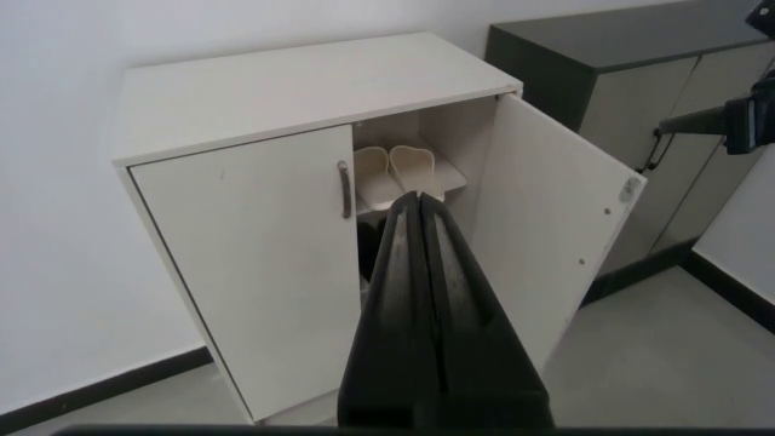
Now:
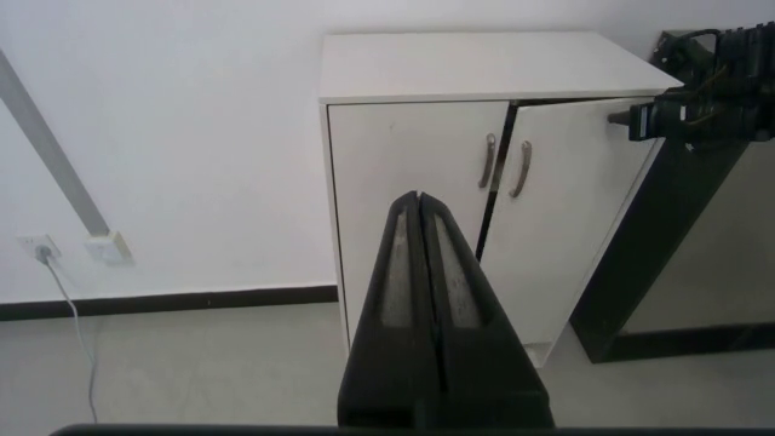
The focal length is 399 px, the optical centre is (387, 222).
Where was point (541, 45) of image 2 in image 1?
[379, 53]
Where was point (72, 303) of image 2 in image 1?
out of view
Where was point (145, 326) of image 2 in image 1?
out of view
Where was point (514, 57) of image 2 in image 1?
[351, 71]
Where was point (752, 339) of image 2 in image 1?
[619, 284]
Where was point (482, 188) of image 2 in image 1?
[347, 218]
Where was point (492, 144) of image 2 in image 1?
[345, 170]
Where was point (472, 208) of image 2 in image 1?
[344, 240]
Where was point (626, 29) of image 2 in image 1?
[460, 26]
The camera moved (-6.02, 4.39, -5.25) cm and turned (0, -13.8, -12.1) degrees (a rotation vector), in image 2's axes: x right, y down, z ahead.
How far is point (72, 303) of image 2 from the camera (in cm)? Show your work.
In image 1: out of view, so can't triangulate
Depth by eye: about 99.2 cm
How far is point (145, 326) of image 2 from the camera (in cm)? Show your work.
In image 1: out of view, so can't triangulate
Depth by eye: about 101.9 cm
